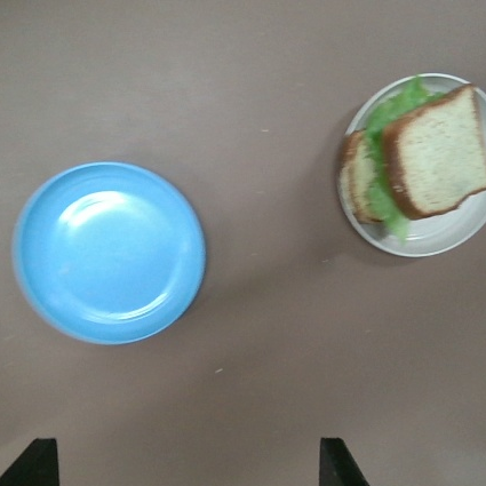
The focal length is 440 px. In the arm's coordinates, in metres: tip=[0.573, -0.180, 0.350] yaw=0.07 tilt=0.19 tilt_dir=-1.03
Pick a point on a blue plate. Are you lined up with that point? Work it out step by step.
Blue plate: pixel (109, 246)
Going straight down, the gripper lands at: (182, 257)
Gap right in the image: about -0.080 m
Gap up in the image: about 0.016 m
Image right, in the arm's axes = (cos(yaw), sin(yaw)) = (cos(0.07), sin(0.07)) = (0.998, 0.070)
Image up, in the arm's axes = (-sin(yaw), cos(yaw)) = (-0.070, 0.998)
Move = gap right * image right + gap up * image up = -0.080 * (0.998, 0.070) + 0.016 * (-0.070, 0.998) = (-0.081, 0.010) m
New position = tip + move = (0.573, -0.180) + (-0.081, 0.010) = (0.492, -0.170) m
Length of the move = sqrt((-0.081)^2 + 0.010^2) = 0.082 m
Lined up (within 0.02 m)? 0.082 >= 0.02, so no
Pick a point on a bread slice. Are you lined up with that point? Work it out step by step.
Bread slice: pixel (437, 160)
Going straight down, the gripper lands at: (182, 257)
Gap right in the image: about 0.250 m
Gap up in the image: about 0.101 m
Image right, in the arm's axes = (cos(yaw), sin(yaw)) = (cos(0.07), sin(0.07)) = (0.998, 0.070)
Image up, in the arm's axes = (-sin(yaw), cos(yaw)) = (-0.070, 0.998)
Move = gap right * image right + gap up * image up = 0.250 * (0.998, 0.070) + 0.101 * (-0.070, 0.998) = (0.242, 0.118) m
New position = tip + move = (0.573, -0.180) + (0.242, 0.118) = (0.815, -0.062) m
Length of the move = sqrt(0.242^2 + 0.118^2) = 0.269 m
Lined up (within 0.02 m)? 0.269 >= 0.02, so no
